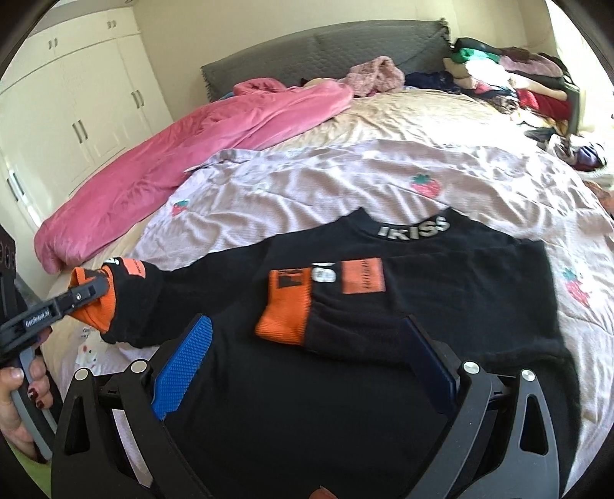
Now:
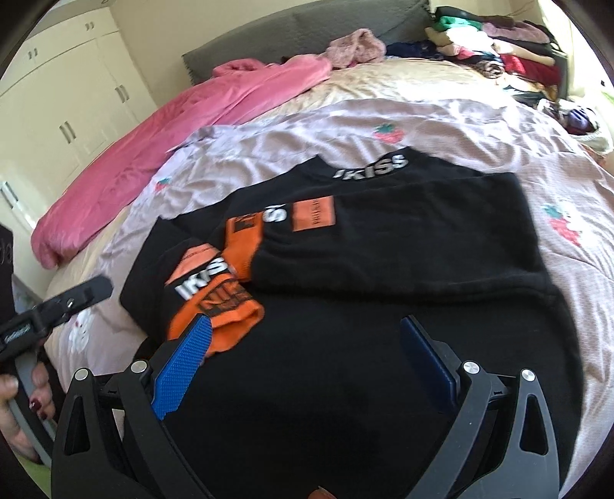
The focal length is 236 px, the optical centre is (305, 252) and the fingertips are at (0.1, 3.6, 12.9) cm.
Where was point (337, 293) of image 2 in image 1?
[392, 364]
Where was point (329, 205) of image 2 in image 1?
[378, 268]
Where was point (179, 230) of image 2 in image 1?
[210, 273]
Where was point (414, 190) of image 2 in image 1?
[459, 259]
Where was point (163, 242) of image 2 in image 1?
[192, 284]
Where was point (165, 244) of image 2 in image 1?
[194, 287]
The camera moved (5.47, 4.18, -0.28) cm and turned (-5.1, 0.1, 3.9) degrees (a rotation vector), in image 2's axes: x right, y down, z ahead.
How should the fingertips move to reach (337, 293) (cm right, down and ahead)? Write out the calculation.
Same point in image 1: (392, 364)
Lens distortion: too large to triangulate
Depth ≈ 18.5 cm
Right of the camera = (x - centre x) × depth / focal length = (337 - 305) × 18.5 / 236 = 2.5 cm
Down from the camera = (y - centre y) × depth / focal length = (293 - 252) × 18.5 / 236 = 3.2 cm
From the fingertips = (right, down, depth) - fingertips = (2.5, 3.2, 18.5) - (0.1, 3.6, 12.9) = (2.4, -0.4, 5.6) cm
Would closing now pinch that exact spot? no
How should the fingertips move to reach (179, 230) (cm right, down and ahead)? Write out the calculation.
Same point in image 1: (210, 273)
Lens distortion: too large to triangulate
Depth ≈ 30.9 cm
Right of the camera ≈ -18.3 cm
Down from the camera ≈ -3.1 cm
From the fingertips = (right, down, depth) - fingertips = (-18.3, -3.1, 30.9) - (0.1, 3.6, 12.9) = (-18.4, -6.7, 18.0) cm
Would closing now pinch that exact spot? no
